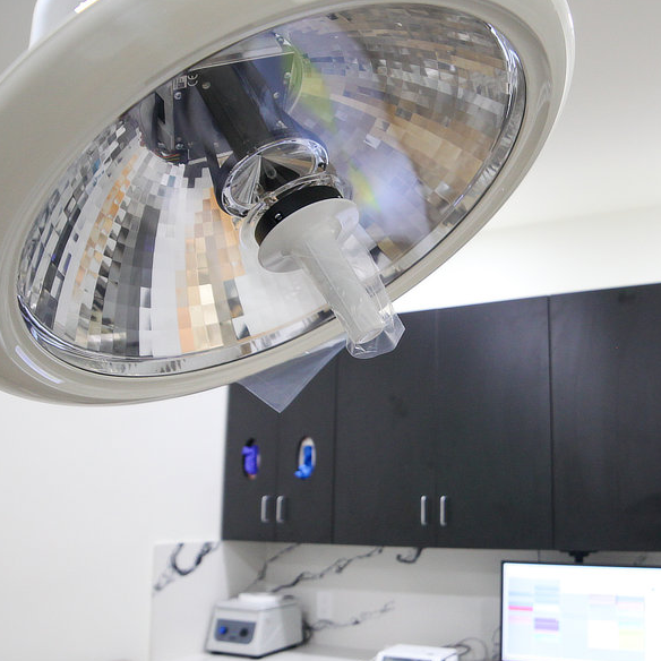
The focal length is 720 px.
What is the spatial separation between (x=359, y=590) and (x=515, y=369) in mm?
1200

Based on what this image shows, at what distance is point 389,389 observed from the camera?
9.27ft

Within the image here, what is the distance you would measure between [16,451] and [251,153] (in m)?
2.16

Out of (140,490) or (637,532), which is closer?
(637,532)

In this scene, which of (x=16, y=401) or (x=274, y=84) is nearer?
(x=274, y=84)

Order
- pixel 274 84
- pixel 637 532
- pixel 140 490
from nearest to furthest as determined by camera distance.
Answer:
pixel 274 84 < pixel 637 532 < pixel 140 490

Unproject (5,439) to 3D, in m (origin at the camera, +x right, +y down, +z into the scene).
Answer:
(-1.02, 0.35, 2.36)

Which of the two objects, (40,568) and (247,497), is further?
(247,497)

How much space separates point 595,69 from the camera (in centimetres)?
207

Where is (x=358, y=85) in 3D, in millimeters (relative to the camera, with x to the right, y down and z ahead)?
(20, -163, 505)

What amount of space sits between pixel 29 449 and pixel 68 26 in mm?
2340

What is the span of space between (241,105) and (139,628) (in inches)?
103

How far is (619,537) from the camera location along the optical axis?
7.46ft

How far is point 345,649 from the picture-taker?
2.98m

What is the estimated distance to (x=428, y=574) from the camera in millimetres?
2877

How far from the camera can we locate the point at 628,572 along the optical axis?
90.6 inches

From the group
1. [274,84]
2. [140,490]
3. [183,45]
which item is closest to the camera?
[183,45]

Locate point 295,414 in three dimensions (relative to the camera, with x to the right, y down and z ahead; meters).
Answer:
(-0.14, 0.36, 3.02)

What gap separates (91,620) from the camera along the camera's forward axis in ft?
8.26

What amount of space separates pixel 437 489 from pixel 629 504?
688 millimetres

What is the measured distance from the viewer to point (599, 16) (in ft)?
6.12

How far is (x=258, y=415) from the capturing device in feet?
10.2

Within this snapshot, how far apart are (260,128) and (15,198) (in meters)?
0.20
